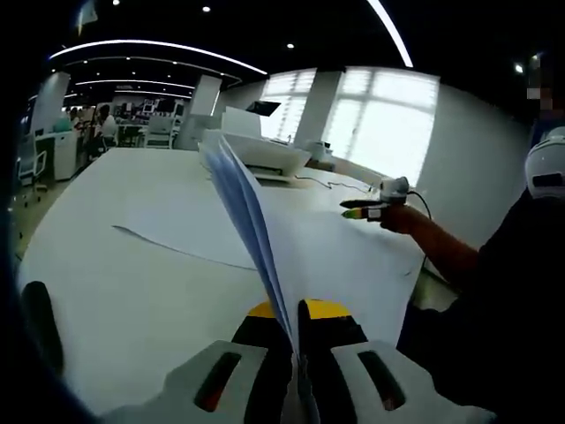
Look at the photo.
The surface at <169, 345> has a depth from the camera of 3.7 in.
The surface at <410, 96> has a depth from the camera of 75.9 in.
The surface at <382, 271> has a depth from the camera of 12.0 in.
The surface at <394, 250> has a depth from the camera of 16.2 in.
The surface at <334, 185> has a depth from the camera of 43.7 in.
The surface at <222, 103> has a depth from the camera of 217.9 in.
